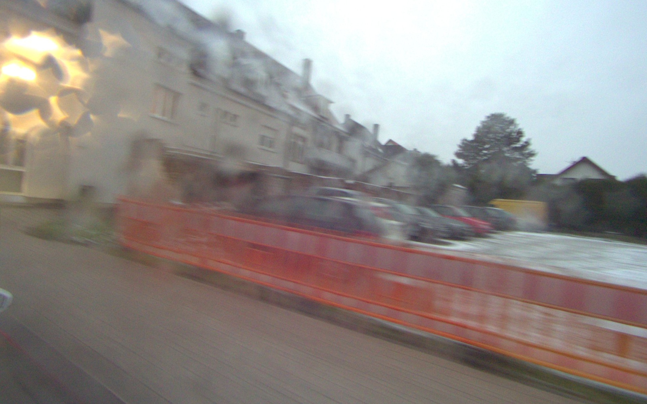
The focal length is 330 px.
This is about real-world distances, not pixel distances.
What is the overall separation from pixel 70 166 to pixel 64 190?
41.0 inches

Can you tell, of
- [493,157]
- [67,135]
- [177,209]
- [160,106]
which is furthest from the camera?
[493,157]

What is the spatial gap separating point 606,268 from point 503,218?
10500 millimetres

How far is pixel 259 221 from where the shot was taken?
5.03m

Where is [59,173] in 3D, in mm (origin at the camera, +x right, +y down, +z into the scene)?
(-9961, -1370, 12479)

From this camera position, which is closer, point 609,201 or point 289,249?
point 289,249

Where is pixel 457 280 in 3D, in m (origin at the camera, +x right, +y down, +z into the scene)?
(1.49, 0.75, 3.72)

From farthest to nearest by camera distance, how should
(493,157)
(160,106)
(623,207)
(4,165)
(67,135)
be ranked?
(493,157) → (623,207) → (160,106) → (67,135) → (4,165)

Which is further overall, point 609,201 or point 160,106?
point 609,201

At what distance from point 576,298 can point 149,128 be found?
15.9m

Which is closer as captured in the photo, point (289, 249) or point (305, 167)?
point (289, 249)

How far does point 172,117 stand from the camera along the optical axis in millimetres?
16142

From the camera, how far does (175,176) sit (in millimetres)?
8549

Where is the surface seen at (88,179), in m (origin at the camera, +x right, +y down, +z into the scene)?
(-9.05, -1.16, 12.70)

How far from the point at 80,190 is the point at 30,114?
287cm

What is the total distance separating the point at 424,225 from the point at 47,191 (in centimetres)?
1425

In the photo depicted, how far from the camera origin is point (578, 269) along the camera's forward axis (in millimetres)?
10372

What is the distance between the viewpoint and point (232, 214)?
5.29 meters

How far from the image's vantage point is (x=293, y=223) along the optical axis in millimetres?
4791

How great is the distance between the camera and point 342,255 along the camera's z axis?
173 inches

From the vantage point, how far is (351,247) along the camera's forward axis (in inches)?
171

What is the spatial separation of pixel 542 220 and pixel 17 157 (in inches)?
1201

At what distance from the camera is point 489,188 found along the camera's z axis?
29.7m
